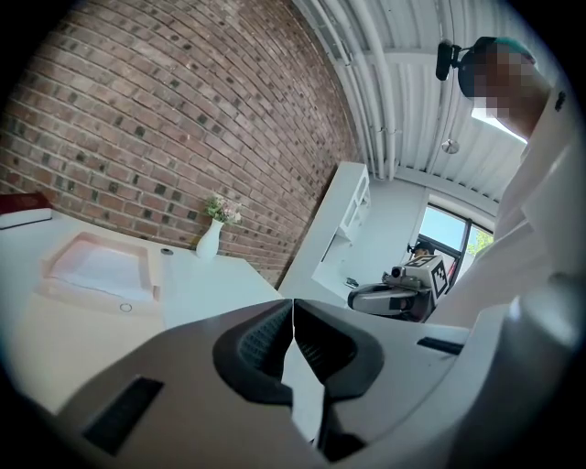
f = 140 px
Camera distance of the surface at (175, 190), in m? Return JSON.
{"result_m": 0.522}

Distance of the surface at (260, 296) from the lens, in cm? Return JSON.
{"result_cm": 62.6}

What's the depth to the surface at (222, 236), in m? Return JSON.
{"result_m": 0.805}

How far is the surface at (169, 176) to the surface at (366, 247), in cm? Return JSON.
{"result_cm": 263.7}

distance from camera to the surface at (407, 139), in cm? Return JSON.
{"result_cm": 155.9}

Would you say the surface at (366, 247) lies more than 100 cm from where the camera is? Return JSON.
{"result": true}

